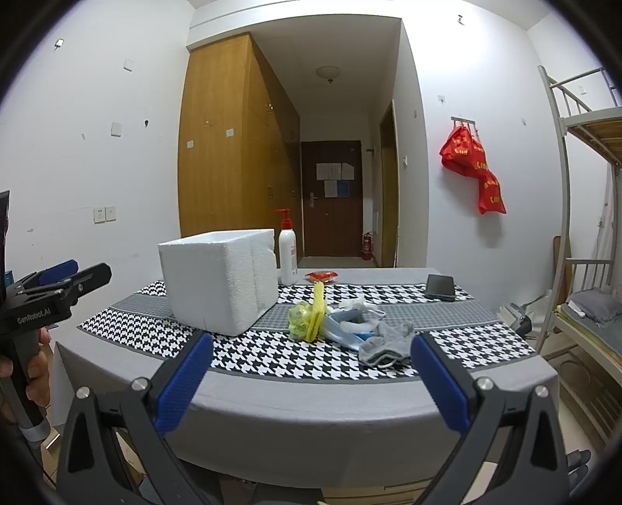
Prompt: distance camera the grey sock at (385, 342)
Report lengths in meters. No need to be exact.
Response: 0.32 m

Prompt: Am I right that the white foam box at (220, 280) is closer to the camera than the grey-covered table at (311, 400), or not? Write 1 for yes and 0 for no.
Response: 0

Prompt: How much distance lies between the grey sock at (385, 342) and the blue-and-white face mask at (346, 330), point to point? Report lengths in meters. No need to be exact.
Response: 0.06 m

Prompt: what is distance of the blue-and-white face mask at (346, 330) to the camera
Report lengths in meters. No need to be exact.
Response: 0.33 m

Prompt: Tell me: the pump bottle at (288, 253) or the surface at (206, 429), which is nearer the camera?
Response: the surface at (206, 429)

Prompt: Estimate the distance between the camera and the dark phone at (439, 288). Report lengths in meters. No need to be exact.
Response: 0.54 m

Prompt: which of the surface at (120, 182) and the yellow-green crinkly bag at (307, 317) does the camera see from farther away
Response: the surface at (120, 182)

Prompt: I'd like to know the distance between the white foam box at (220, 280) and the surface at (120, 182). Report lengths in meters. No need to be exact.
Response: 1.34 m

